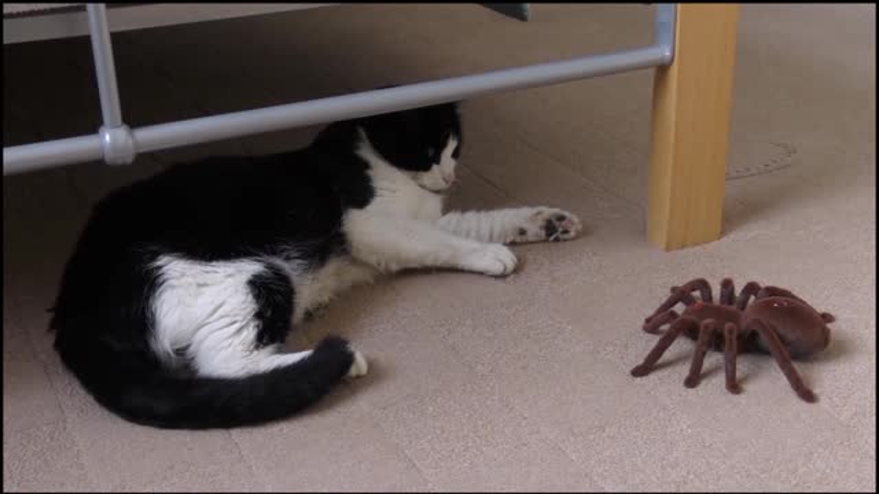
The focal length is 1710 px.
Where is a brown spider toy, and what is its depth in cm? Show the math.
Pixel: (739, 330)
Edges: (644, 324), (828, 334)
Span in pixels = sqrt((828 - 644)^2 + (334 - 324)^2) = 184 px
True span: about 17.0 cm
Distance = focal length * true span / span in pixels = 1710 * 17.0 / 184 = 158.0 cm
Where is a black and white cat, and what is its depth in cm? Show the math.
Pixel: (265, 268)
Edges: (63, 354), (570, 214)
Span in pixels = sqrt((570 - 63)^2 + (354 - 214)^2) = 526 px
True span: about 49.9 cm
Distance = focal length * true span / span in pixels = 1710 * 49.9 / 526 = 162.2 cm
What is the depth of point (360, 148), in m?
1.823
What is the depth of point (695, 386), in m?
1.563
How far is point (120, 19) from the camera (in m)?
1.654
